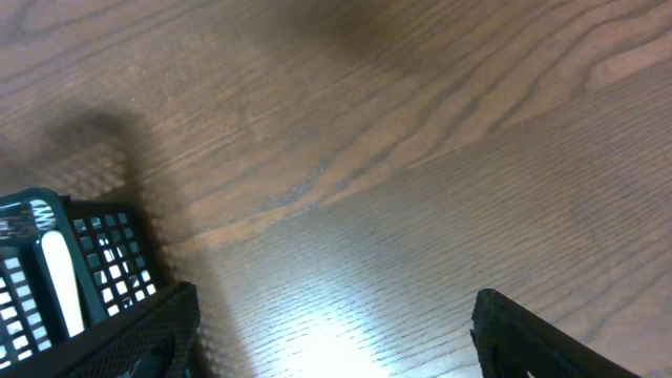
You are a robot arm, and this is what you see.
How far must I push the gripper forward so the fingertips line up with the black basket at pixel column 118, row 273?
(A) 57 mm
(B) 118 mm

B

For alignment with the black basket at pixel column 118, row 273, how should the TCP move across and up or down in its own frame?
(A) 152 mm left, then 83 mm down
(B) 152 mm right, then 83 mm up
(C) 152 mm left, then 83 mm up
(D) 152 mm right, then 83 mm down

A

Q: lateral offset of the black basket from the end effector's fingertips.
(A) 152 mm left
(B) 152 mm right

A

